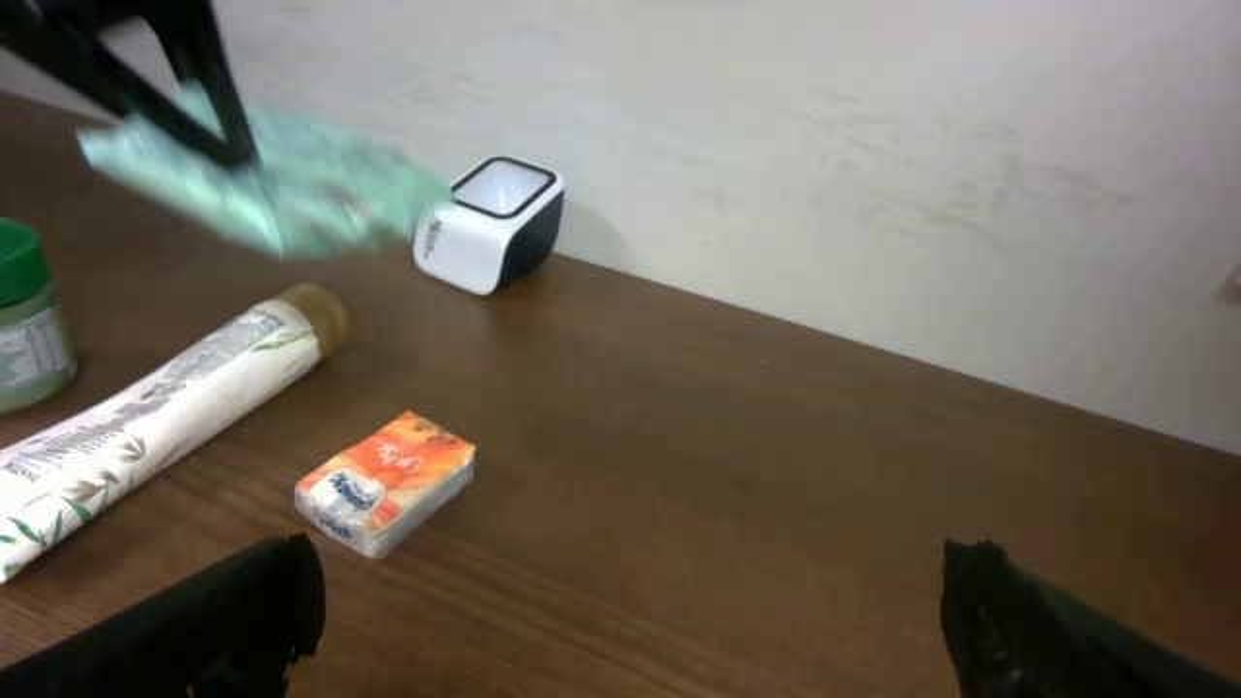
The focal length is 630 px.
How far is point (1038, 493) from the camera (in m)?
0.44
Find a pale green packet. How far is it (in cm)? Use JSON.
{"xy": [334, 194], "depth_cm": 24.9}
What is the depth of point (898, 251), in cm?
55.4
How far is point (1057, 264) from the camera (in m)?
0.52
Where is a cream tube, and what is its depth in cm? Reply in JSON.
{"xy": [88, 458], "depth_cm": 27.3}
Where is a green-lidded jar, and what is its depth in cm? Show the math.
Pixel: (35, 351)
Opposite edges: (37, 237), (37, 400)
Apparent size = 400 - 237 = 163 px
Physical size ~ 8.5 cm
Depth = focal length * physical size / apparent size = 630 * 8.5 / 163 = 32.9 cm
